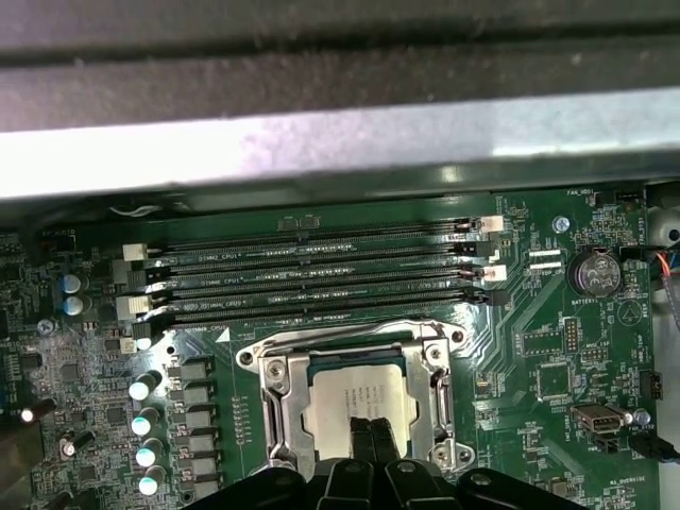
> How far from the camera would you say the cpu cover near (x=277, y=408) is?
That's 17.8 cm.
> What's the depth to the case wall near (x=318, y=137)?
The camera is 3.5 cm from the case wall near (x=318, y=137).
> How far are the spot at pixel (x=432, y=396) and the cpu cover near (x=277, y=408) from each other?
approx 6.7 cm
